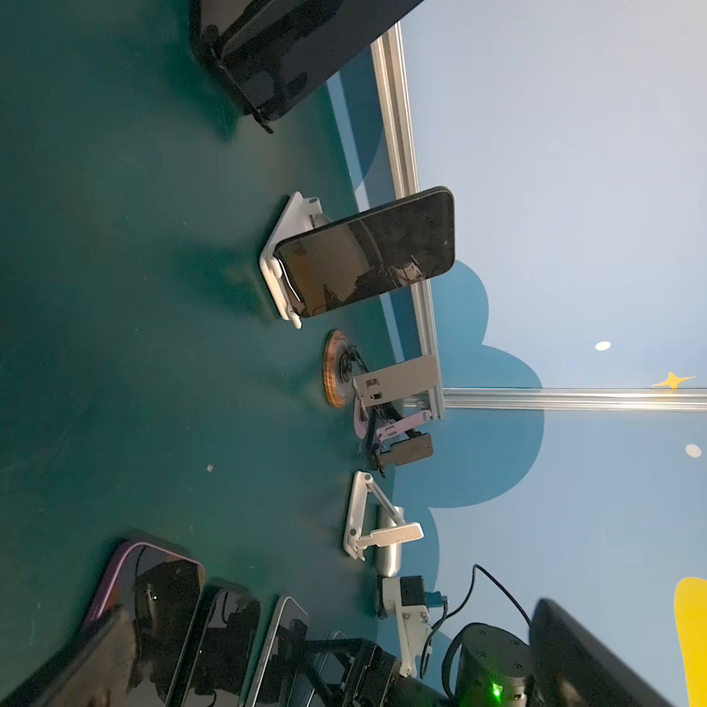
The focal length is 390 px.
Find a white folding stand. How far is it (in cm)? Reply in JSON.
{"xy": [405, 531], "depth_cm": 54.0}
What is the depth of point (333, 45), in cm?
26.0
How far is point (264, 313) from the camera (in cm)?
33.0
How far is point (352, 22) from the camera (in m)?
0.25
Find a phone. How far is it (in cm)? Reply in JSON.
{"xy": [385, 248], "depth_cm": 30.8}
